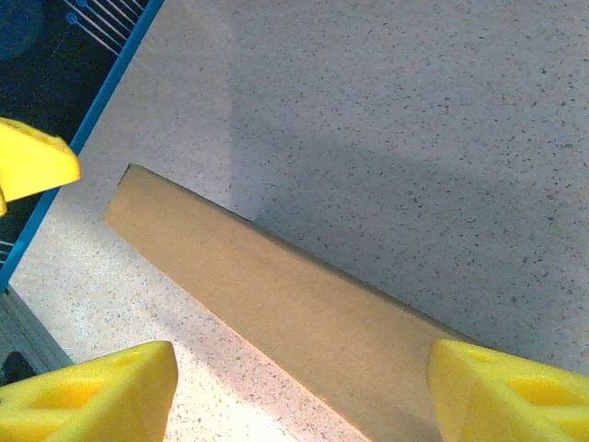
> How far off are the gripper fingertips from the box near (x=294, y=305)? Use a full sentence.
The box near (x=294, y=305) sits 7.2 cm from the gripper's fingertips.
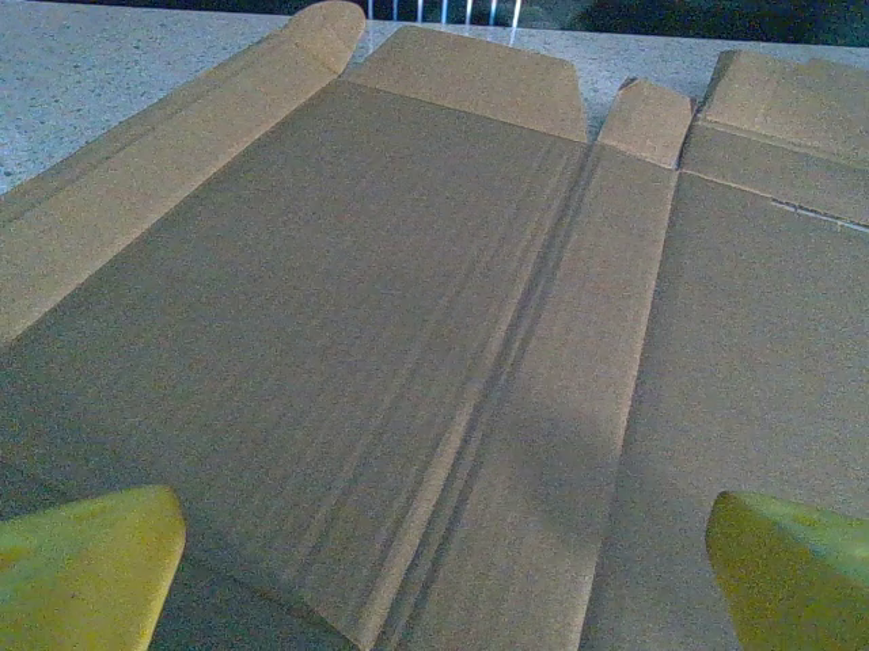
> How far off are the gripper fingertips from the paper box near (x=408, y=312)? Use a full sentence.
The paper box near (x=408, y=312) sits 12.7 cm from the gripper's fingertips.
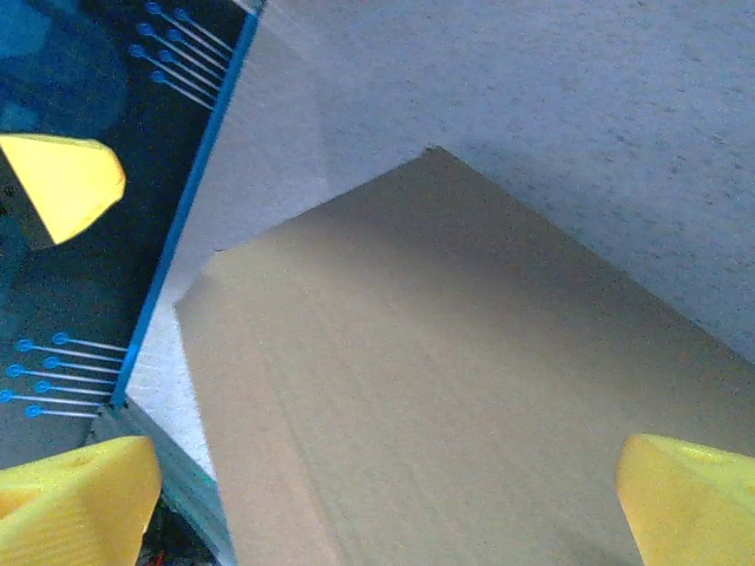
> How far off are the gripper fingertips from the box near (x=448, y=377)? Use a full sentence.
The box near (x=448, y=377) sits 9.9 cm from the gripper's fingertips.
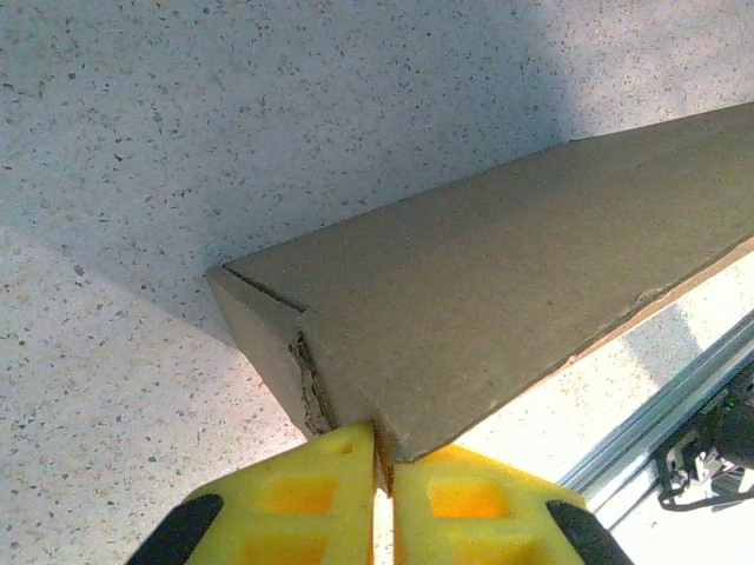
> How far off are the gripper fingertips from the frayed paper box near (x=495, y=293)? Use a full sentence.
The frayed paper box near (x=495, y=293) sits 4.8 cm from the gripper's fingertips.
